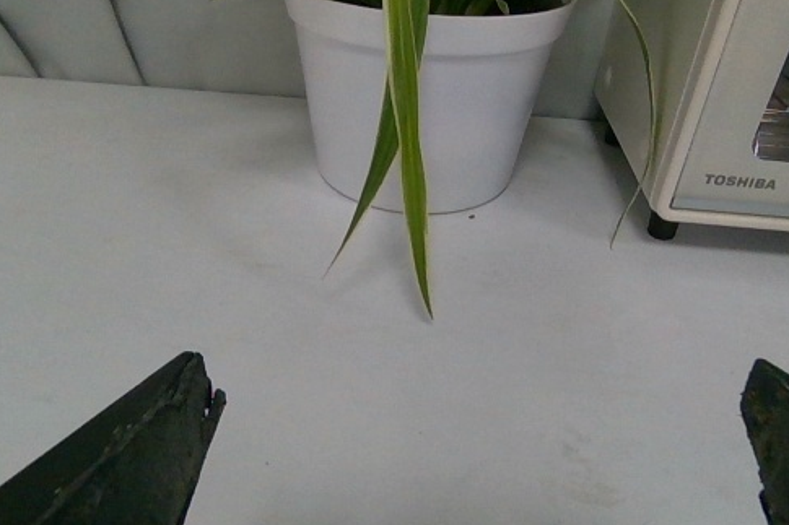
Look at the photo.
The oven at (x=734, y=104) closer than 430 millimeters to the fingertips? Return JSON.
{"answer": true}
